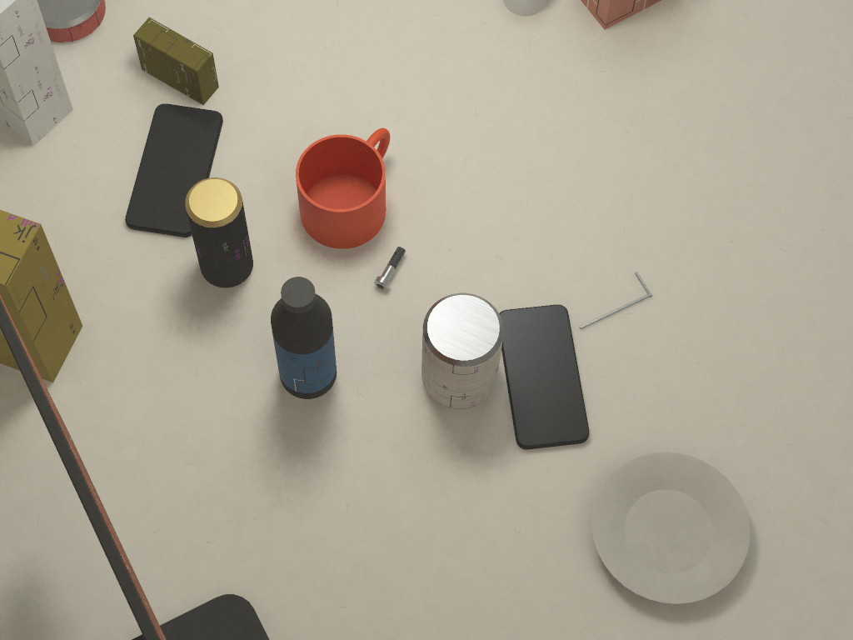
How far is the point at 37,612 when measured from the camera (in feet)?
4.85

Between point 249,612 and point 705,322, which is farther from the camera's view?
point 705,322

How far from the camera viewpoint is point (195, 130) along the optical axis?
1691 millimetres

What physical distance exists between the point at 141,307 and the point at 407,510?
0.34 meters

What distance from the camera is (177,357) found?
1.59 metres

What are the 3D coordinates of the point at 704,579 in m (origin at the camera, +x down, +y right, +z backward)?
(0.237, 0.254, -1.489)

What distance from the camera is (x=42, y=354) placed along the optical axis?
59.87 inches

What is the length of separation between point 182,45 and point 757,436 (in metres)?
0.70

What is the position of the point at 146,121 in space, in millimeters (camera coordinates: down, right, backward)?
(-208, -293, -1704)

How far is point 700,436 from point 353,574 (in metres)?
0.36

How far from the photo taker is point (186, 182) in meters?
1.66

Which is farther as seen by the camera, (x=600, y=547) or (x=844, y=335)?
(x=844, y=335)

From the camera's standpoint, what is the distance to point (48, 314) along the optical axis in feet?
4.93

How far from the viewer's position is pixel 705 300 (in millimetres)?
1624

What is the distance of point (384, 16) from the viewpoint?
176.6cm

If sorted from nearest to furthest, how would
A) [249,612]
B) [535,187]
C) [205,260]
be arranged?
1. [249,612]
2. [205,260]
3. [535,187]

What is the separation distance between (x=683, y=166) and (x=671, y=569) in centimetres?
43.5
